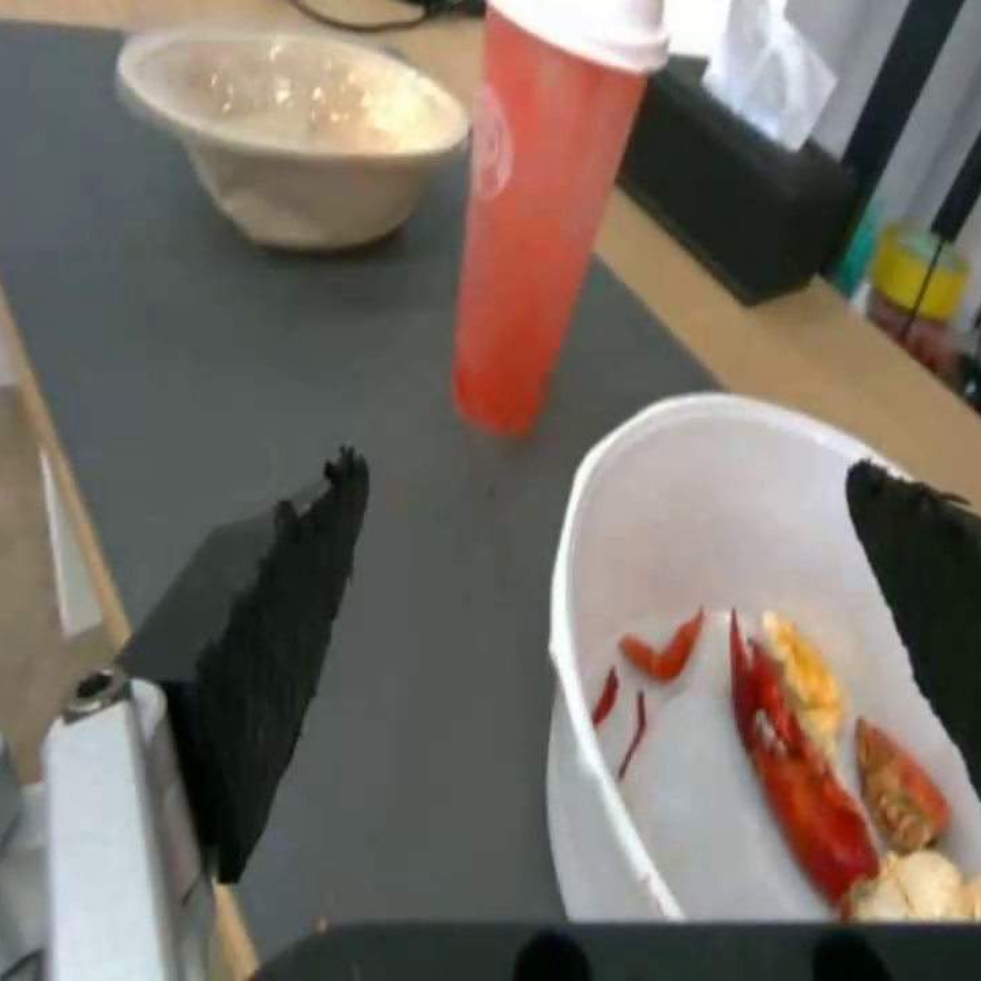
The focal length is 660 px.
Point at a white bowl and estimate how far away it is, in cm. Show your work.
Location: (303, 147)
Edges: (175, 133), (458, 150)
Apparent size = √((458 − 175)² + (150 − 133)²) = 284 px
Actual size ≈ 16.5 cm
Distance = focal length × actual size ÷ apparent size = 660 × 16.5 ÷ 284 = 38.3 cm
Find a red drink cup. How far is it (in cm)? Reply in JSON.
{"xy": [553, 106], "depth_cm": 28.0}
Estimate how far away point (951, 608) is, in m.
0.104
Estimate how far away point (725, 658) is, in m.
0.344
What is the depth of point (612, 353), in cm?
47.4
